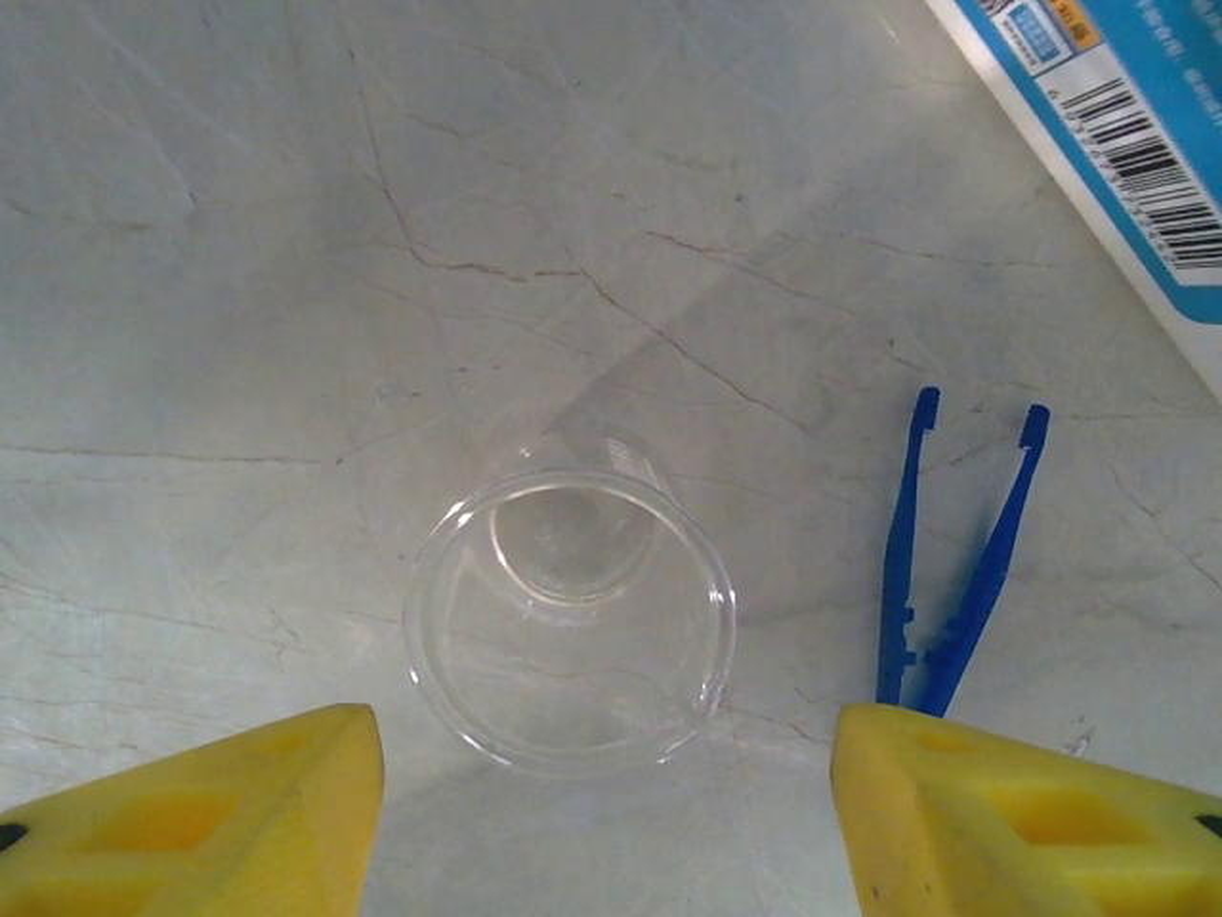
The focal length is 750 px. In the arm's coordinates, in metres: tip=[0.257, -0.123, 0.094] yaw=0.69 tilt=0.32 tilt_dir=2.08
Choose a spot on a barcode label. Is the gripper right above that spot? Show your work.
Barcode label: pixel (1127, 134)
Where the gripper would land: (583, 570)
Offset right in the picture: about 0.089 m
Offset up in the picture: about 0.083 m
Picture right, in the arm's axes = (cos(yaw), sin(yaw)) = (cos(0.69), sin(0.69)) = (0.771, 0.637)
Picture up, in the arm's axes = (-sin(yaw), cos(yaw)) = (-0.637, 0.771)
Move = offset right * picture right + offset up * picture up = 0.089 * (0.771, 0.637) + 0.083 * (-0.637, 0.771) = (0.016, 0.121) m
Target = tip + move = (0.257, -0.123) + (0.016, 0.121) = (0.273, -0.002) m
Length of the move = sqrt(0.016^2 + 0.121^2) = 0.122 m
Lined up (within 0.02 m)? 0.122 >= 0.02, so no
